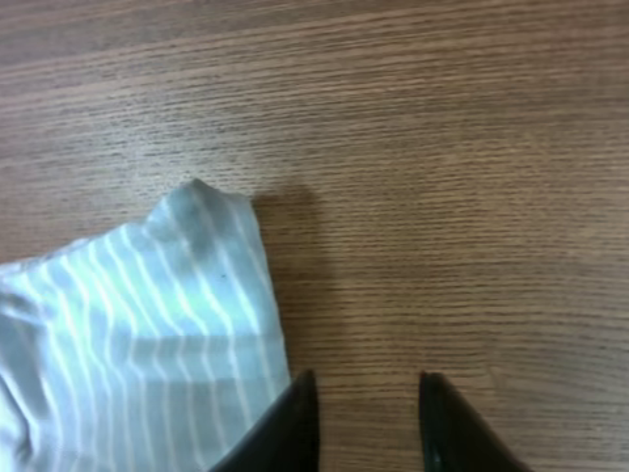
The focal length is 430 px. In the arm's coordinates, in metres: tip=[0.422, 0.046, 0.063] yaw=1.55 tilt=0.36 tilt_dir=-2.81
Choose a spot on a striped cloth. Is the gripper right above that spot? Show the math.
Striped cloth: pixel (125, 358)
Spot straight below the gripper: (404, 306)
Gap right in the picture ≈ -0.107 m
Gap up in the picture ≈ -0.019 m
Picture right, in the arm's axes = (cos(yaw), sin(yaw)) = (cos(1.55), sin(1.55)) = (0.021, 1.000)
Picture up, in the arm's axes = (-sin(yaw), cos(yaw)) = (-1.000, 0.021)
Move = gap right × picture right + gap up × picture up = -0.107 × (0.021, 1.000) + (-0.019) × (-1.000, 0.021) = (0.017, -0.107) m
Target = tip + move = (0.422, 0.046) + (0.017, -0.107) = (0.439, -0.061) m
Distance to move = √(0.017² + (-0.107)²) = 0.108 m
Lined up (within 0.02 m)? 0.108 ≥ 0.02, so no
